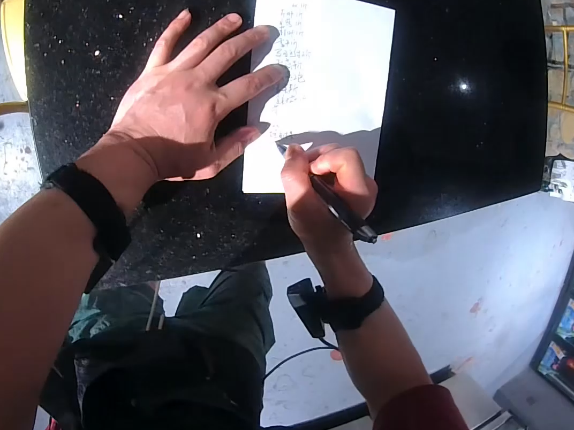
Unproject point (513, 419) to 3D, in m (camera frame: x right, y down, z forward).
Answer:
(1.444, 1.331, 1.427)

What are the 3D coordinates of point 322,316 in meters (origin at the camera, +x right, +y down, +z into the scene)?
(0.039, 0.114, 0.356)

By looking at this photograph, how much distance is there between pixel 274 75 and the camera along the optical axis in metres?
0.282

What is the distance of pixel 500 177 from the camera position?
1.415 feet

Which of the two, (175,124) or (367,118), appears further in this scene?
(367,118)

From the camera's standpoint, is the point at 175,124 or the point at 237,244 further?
the point at 237,244

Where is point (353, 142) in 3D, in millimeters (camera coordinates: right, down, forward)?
(71, -78, 343)

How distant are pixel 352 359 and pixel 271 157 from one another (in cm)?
24.1

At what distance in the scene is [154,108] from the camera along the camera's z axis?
0.242m

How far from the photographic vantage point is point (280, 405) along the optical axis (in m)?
1.682

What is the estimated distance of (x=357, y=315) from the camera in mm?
329

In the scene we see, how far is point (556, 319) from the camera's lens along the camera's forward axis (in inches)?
90.89

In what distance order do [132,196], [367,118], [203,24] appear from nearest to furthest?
[132,196], [203,24], [367,118]

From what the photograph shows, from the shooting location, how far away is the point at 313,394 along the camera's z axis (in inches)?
63.77

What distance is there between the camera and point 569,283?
88.02 inches

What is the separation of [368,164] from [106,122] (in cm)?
27.8

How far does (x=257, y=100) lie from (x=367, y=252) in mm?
1261

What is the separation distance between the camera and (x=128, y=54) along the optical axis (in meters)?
0.251

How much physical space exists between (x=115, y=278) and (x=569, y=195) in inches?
89.50

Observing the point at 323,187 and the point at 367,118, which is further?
the point at 367,118

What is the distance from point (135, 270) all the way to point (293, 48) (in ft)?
0.922

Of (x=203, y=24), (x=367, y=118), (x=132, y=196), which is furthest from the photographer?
(x=367, y=118)

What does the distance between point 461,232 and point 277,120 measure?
1.566m
